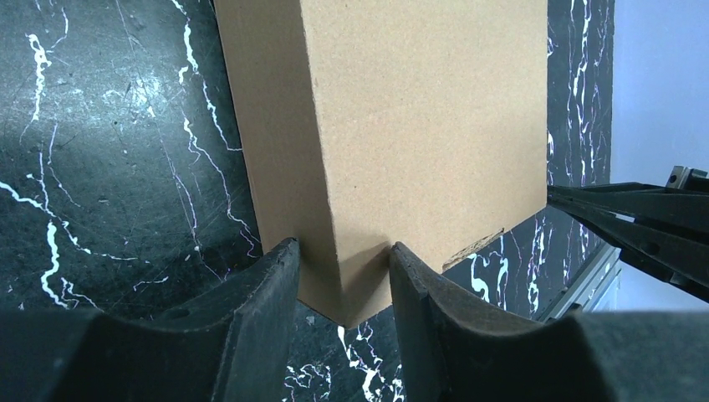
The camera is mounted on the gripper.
Prompt: What's the 3D distance point (x=114, y=142) to point (x=188, y=128)?
Response: Roughly 2.8 cm.

Prompt: distance camera point (x=616, y=88)
Response: Roughly 52.2 cm.

Prompt: Point (x=311, y=270) — depth?
Response: Roughly 14.8 cm.

Prompt: Figure out the depth difference between point (x=555, y=181) and the closer point (x=373, y=199)
Response: Roughly 27.1 cm.

Prompt: Please report the distance between the lens and point (x=188, y=128).
Response: Roughly 15.0 cm.

Prompt: What is the distance between the camera and point (x=684, y=48)?
Response: Roughly 46.5 cm.

Prompt: Compute the depth of point (x=114, y=142) in camera coordinates.
Response: Roughly 13.4 cm.

Prompt: Find the distance between point (x=311, y=270) and point (x=684, y=48).
Response: Roughly 59.8 cm.

